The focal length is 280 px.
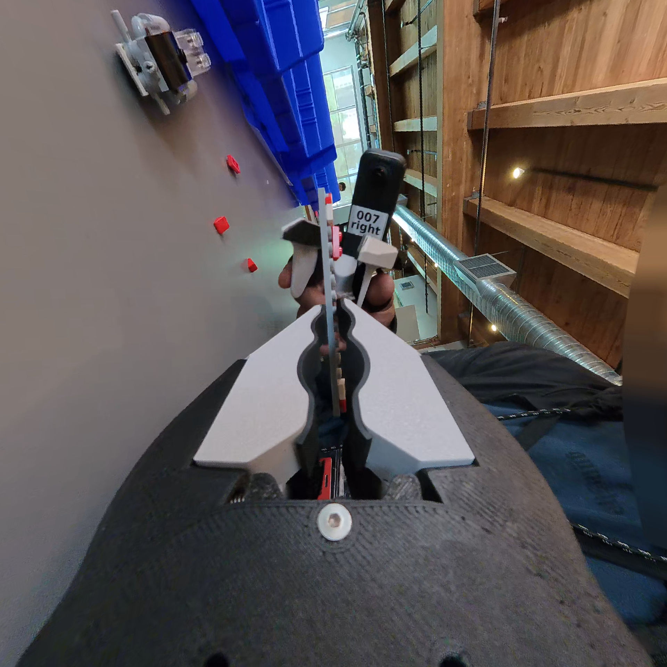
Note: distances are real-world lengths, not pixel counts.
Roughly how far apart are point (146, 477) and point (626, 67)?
155.65 inches

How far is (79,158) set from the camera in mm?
90

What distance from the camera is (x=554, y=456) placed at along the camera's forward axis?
286 millimetres

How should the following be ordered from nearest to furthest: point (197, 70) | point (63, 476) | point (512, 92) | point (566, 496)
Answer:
point (63, 476)
point (197, 70)
point (566, 496)
point (512, 92)

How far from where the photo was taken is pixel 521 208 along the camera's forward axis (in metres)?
3.779

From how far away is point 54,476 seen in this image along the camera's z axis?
0.065m

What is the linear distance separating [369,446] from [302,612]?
0.113 ft

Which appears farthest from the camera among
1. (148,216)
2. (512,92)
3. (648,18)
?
(512,92)

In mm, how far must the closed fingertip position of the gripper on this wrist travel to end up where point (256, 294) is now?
106

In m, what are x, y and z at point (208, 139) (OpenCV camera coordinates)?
(-0.090, -0.140, 0.202)

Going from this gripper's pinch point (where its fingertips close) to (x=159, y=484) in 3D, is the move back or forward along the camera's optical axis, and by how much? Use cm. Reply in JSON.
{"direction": "back", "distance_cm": 9.2}

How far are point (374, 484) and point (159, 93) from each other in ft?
1.110

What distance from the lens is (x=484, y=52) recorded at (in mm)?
3716

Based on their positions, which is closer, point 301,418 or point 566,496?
point 301,418

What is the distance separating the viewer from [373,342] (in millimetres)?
102

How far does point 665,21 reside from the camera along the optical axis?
1999mm

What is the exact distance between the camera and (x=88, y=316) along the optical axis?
0.270 feet

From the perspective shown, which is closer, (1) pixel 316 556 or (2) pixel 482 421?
(1) pixel 316 556

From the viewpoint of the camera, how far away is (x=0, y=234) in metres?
0.065

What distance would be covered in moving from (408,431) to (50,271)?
103 millimetres

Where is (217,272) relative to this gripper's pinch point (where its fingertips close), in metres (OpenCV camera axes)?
(-0.071, -0.021, 0.020)

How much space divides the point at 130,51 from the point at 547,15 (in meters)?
4.714

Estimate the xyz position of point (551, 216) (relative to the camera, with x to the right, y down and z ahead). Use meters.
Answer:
(2.595, -1.396, 3.332)

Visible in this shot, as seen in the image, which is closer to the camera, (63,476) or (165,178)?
(63,476)

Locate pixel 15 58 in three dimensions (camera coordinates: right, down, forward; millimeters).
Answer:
(-87, -75, 77)

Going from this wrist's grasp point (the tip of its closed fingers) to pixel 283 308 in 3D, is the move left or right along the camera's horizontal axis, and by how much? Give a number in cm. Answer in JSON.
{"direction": "left", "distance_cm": 5.7}
